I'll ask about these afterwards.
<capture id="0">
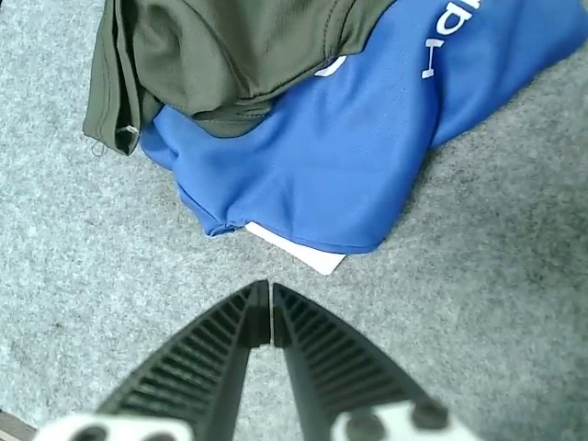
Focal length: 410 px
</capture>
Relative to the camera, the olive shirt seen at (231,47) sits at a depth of 190 mm.
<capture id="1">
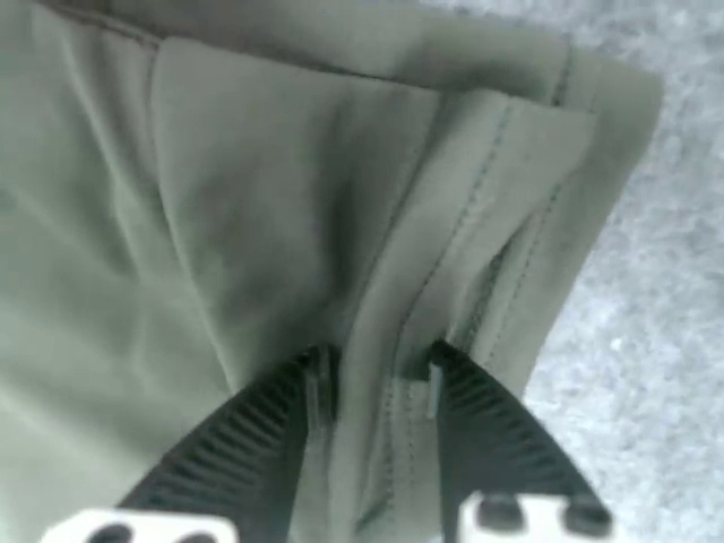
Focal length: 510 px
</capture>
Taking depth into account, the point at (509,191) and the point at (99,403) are 110 mm apart.
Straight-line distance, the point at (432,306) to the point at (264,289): 38 mm.
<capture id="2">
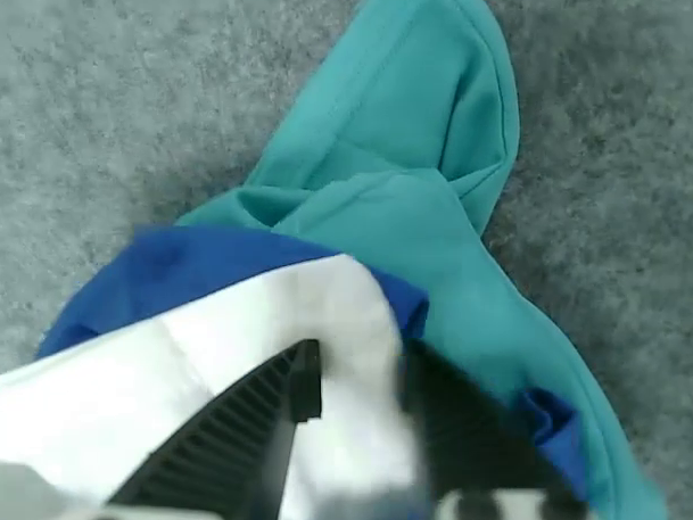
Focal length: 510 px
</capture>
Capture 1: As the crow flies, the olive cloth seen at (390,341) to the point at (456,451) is 31 mm.
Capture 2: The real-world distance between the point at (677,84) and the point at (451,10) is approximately 79 mm.
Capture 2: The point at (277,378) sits 119 mm from the camera.
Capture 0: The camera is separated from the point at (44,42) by 351 mm.
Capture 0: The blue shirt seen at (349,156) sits 220 mm from the camera.
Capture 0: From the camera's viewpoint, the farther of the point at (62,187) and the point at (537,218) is the point at (62,187).
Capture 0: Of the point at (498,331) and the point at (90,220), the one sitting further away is the point at (90,220).
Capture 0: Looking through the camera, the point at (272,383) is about 259 mm away.
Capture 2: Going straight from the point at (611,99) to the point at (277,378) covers 143 mm.
